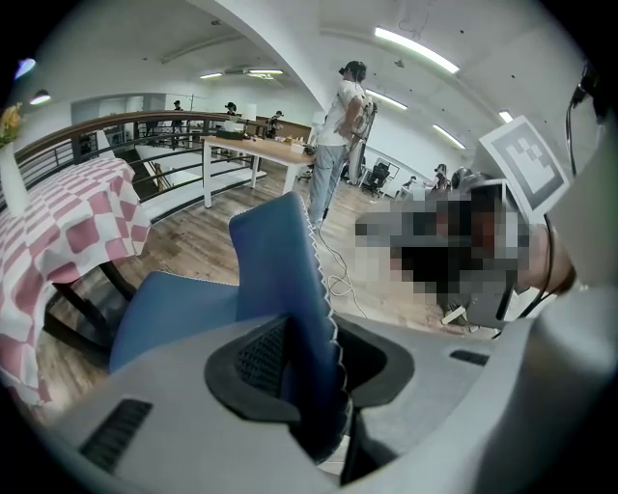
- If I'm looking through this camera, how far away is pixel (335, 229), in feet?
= 6.3
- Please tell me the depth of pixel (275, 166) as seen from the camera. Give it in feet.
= 11.9
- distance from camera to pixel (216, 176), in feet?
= 6.2
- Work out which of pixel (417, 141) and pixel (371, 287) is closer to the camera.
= pixel (371, 287)
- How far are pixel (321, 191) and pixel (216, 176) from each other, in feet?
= 5.5
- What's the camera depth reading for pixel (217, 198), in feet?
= 5.3
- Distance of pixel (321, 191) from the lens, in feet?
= 4.7
